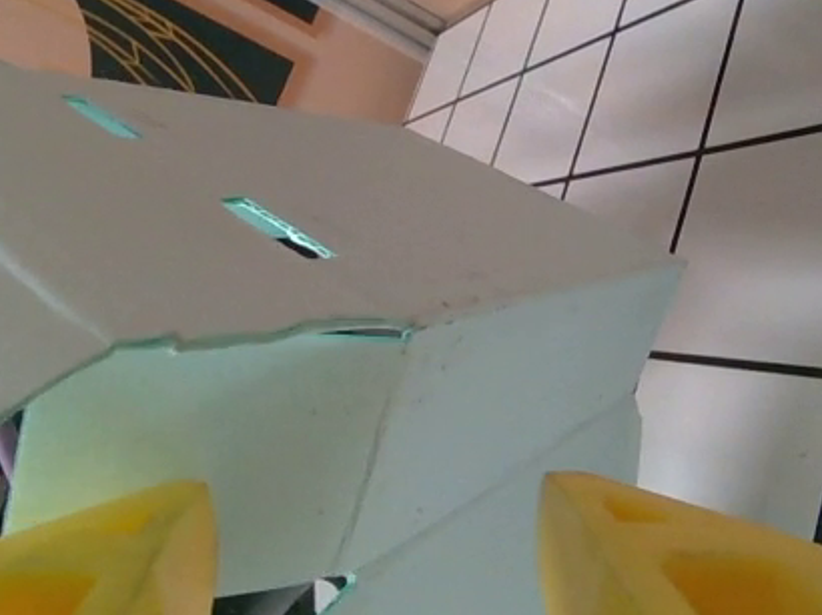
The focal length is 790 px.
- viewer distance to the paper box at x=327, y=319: 9.9 centimeters
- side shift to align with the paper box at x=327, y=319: 0.6 centimeters to the left
